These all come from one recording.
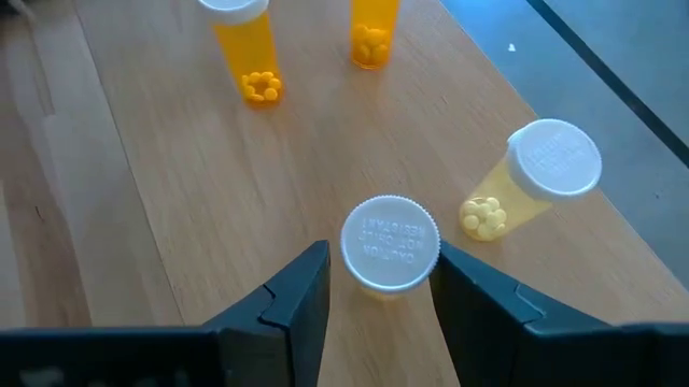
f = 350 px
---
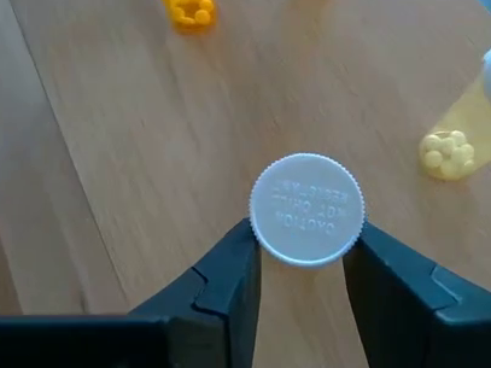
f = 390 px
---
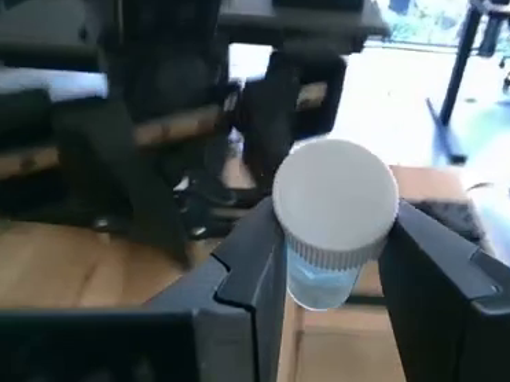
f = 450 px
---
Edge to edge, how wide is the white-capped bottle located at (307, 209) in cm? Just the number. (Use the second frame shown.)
2.7

